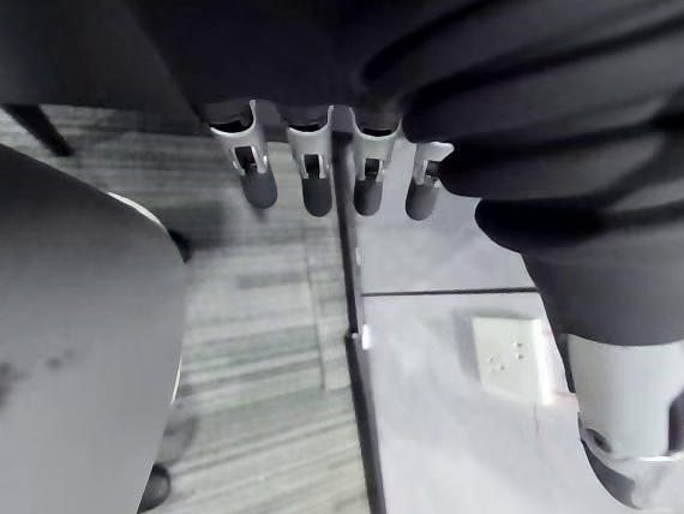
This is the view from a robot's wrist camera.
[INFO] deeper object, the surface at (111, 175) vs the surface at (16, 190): surface at (111, 175)
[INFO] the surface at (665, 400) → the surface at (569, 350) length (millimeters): 31
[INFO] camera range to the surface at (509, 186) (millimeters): 61
